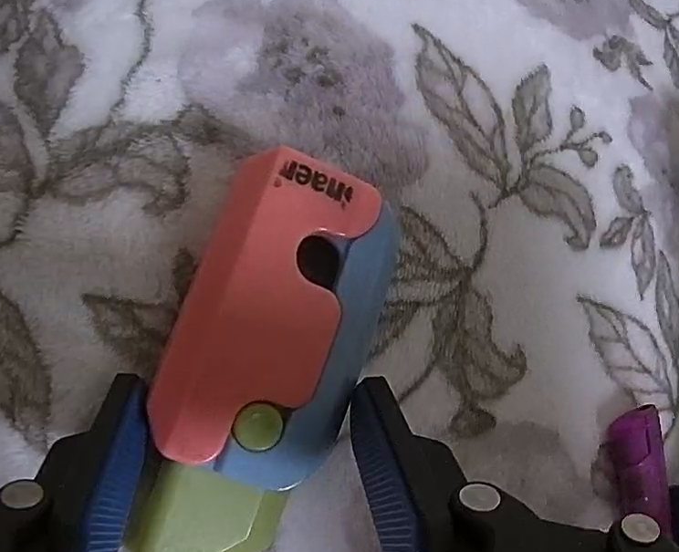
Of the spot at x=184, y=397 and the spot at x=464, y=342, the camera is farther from the spot at x=464, y=342.
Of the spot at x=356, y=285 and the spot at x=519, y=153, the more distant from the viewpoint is the spot at x=519, y=153.
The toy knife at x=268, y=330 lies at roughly 10.8 centimetres from the camera.
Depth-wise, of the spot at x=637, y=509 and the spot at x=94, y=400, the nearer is the spot at x=94, y=400.
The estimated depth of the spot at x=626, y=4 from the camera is 19.9 centimetres.
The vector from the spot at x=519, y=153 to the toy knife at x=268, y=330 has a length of 10.0 centimetres.
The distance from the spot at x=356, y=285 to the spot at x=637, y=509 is 12.5 centimetres.
